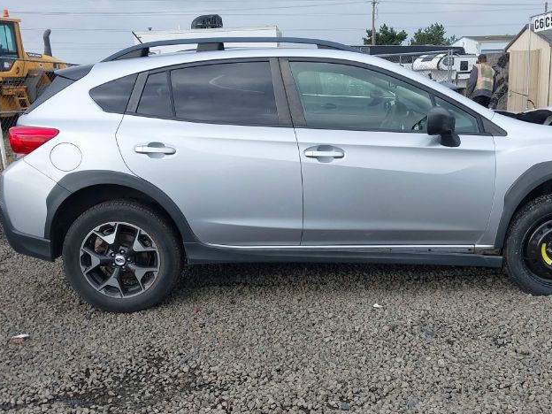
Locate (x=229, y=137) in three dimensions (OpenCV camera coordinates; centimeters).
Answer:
(-31, -46, 420)

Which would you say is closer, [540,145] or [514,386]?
[514,386]

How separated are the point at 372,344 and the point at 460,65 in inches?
841

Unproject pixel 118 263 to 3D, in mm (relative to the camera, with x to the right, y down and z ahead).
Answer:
(-1064, 380, 4311)

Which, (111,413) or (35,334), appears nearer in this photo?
(111,413)

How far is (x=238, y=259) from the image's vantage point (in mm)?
4378

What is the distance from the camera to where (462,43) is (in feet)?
147

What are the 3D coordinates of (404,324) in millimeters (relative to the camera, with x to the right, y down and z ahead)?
(841, 766, 4053)

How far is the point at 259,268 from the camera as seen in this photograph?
5241 millimetres

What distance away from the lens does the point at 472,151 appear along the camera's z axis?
4.18 meters

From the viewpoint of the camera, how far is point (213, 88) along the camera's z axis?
4352 mm

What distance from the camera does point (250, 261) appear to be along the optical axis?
4400 mm

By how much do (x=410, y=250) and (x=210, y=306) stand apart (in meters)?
1.47

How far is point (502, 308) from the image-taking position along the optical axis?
4.22 m

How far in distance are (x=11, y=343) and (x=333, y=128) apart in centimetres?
247

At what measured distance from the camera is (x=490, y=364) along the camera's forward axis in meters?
3.48

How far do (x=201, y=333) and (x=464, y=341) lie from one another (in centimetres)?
166

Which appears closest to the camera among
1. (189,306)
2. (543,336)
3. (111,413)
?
(111,413)

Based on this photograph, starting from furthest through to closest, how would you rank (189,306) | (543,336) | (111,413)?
(189,306) → (543,336) → (111,413)

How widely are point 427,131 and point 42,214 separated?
259cm

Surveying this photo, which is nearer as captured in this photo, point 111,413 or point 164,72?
point 111,413

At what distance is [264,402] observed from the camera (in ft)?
10.6

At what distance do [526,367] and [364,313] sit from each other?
116cm
